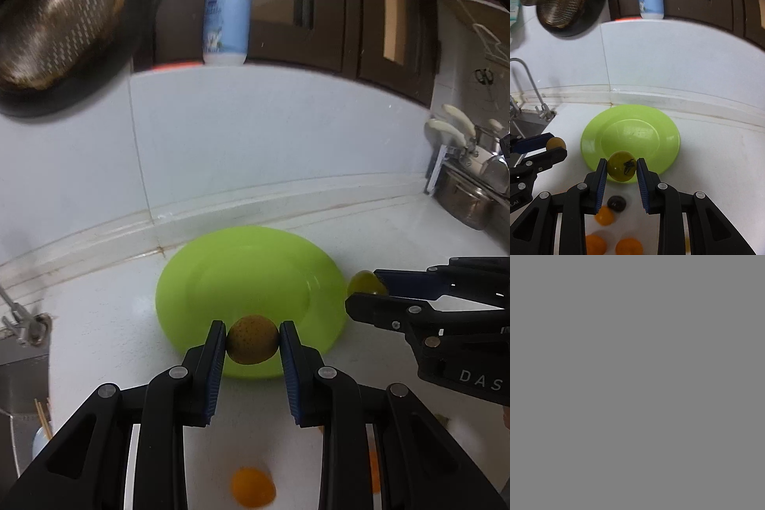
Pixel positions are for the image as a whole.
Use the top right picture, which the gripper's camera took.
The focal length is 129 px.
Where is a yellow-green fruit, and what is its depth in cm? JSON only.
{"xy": [622, 166], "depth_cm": 10.8}
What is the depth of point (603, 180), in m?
0.094
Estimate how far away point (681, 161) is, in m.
0.238
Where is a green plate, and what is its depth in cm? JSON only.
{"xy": [670, 142], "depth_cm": 25.7}
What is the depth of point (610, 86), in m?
0.376
